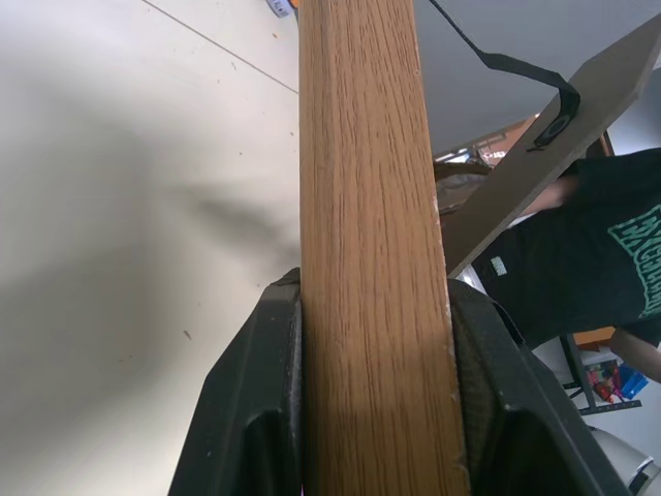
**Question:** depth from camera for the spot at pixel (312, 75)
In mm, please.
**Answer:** Somewhere near 101 millimeters.

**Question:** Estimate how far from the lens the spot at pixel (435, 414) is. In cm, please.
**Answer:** 6.6 centimeters from the camera.

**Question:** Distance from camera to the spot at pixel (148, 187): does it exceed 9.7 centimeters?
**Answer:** yes

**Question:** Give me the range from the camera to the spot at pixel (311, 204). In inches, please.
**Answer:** 3.6 inches.

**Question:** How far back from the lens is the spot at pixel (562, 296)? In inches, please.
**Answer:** Depth: 36.6 inches.

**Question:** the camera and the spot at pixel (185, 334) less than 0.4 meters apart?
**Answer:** yes

